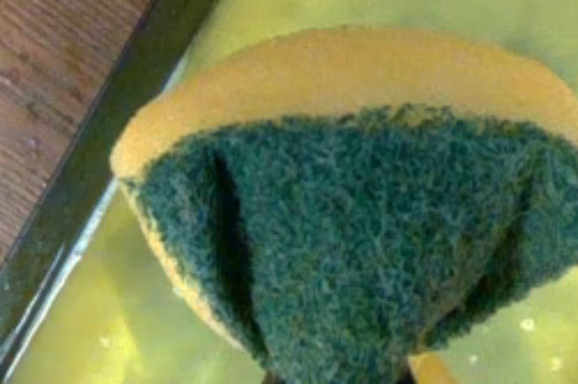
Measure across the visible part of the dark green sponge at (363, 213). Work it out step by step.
Real span ≈ 3.4 cm
Opposite edges: (226, 326), (481, 118)
Apparent span = √((481 − 226)² + (326 − 118)²) = 329 px
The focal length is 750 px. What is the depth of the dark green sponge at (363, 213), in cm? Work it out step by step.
Depth = focal length × real span ÷ apparent span = 750 × 3.4 ÷ 329 = 7.8 cm
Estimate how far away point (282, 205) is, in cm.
7.5
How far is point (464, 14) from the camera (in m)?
0.231
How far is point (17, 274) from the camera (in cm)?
20.5
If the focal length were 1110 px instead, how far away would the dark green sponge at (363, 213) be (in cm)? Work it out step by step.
Depth = focal length × real span ÷ apparent span = 1110 × 3.4 ÷ 329 = 11.5 cm
